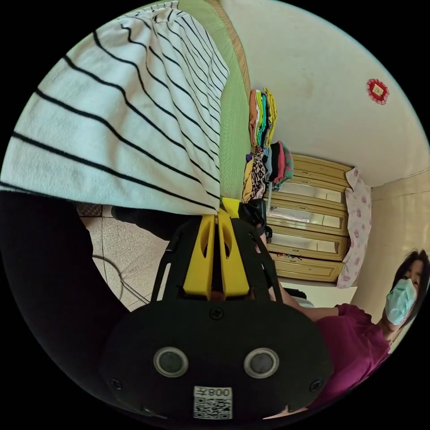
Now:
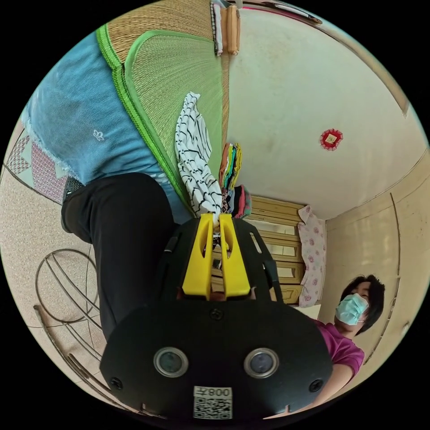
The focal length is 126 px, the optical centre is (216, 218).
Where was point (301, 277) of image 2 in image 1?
[344, 254]
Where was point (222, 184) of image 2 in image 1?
[254, 141]
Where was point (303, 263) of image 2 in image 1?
[348, 237]
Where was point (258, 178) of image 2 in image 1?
[298, 132]
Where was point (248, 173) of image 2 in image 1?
[286, 125]
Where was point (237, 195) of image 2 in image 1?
[275, 154]
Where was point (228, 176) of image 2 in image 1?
[261, 129]
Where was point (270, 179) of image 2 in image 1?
[313, 133]
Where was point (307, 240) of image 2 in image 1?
[354, 210]
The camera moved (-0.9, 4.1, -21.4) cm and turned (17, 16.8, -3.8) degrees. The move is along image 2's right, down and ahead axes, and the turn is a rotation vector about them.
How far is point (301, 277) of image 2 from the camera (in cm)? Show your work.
Match in image 1: (344, 254)
Lens distortion: too large to triangulate
Depth by eye ≈ 157.4 cm
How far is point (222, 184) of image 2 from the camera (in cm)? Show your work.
Match in image 1: (254, 141)
Lens distortion: too large to triangulate
Depth by eye ≈ 117.1 cm
